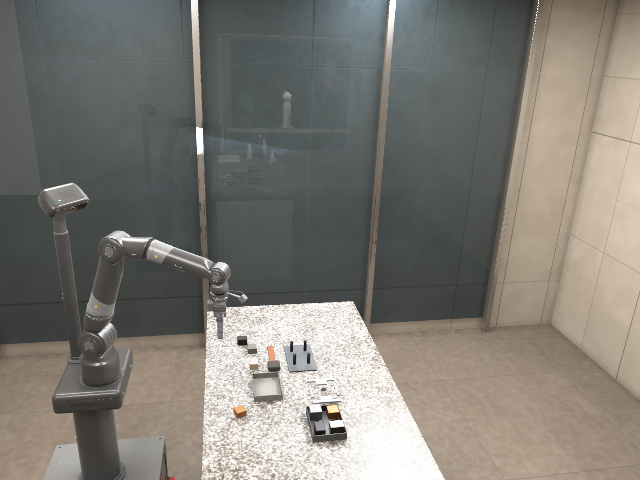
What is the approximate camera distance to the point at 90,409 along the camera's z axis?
2121 mm

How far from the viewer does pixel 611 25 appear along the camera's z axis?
3683 mm

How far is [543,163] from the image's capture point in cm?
396.1

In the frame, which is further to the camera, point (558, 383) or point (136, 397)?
point (558, 383)

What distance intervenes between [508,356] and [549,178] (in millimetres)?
1368

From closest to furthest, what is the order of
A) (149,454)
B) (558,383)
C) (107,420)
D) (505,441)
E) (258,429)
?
1. (258,429)
2. (107,420)
3. (149,454)
4. (505,441)
5. (558,383)

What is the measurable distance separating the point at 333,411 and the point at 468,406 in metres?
1.785

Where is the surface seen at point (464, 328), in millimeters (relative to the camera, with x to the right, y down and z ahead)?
(1177, 721, 4357)

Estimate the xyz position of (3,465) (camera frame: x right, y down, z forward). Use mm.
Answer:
(-1662, 1184, 2810)

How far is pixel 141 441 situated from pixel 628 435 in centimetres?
280.0

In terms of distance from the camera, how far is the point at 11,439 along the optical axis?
2990mm

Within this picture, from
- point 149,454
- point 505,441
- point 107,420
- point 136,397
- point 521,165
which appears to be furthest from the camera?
point 521,165

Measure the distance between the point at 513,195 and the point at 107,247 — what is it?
3057 mm

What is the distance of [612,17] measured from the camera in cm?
366.4

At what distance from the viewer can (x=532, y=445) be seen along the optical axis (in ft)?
10.192

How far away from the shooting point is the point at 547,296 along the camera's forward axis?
4.393 m

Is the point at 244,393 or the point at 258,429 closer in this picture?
the point at 258,429

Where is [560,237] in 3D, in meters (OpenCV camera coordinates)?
(1.894, -0.020, 4.215)

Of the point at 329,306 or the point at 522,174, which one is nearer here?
the point at 329,306

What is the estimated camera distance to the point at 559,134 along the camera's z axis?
12.800 feet

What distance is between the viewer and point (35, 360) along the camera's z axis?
3712 mm

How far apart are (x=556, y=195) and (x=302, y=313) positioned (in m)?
2.442

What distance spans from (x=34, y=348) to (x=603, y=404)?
3879 mm
